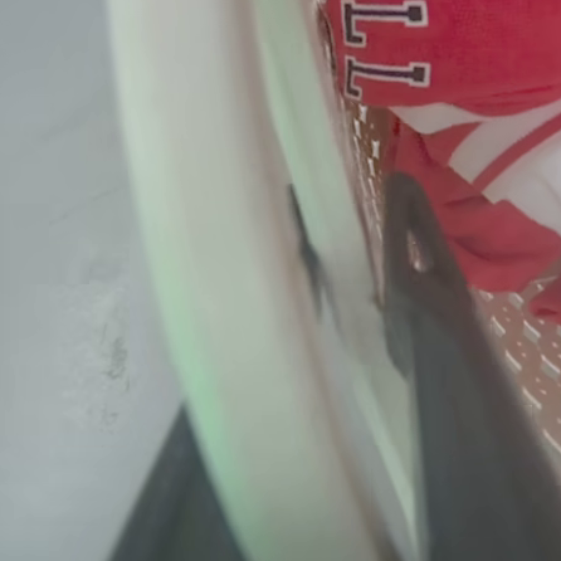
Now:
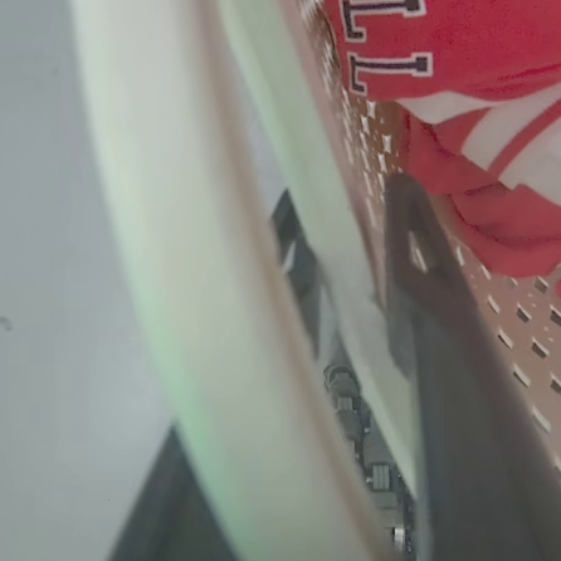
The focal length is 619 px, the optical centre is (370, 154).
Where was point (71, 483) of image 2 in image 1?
out of view
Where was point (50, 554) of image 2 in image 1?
out of view
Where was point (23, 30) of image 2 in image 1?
out of view
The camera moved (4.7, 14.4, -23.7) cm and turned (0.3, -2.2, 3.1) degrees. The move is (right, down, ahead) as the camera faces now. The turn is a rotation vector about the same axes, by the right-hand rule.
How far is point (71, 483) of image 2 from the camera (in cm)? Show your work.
Same point in image 1: out of view, so can't triangulate
Depth: about 54.4 cm
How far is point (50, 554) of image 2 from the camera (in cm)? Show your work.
Same point in image 1: out of view, so can't triangulate
Depth: about 56.4 cm
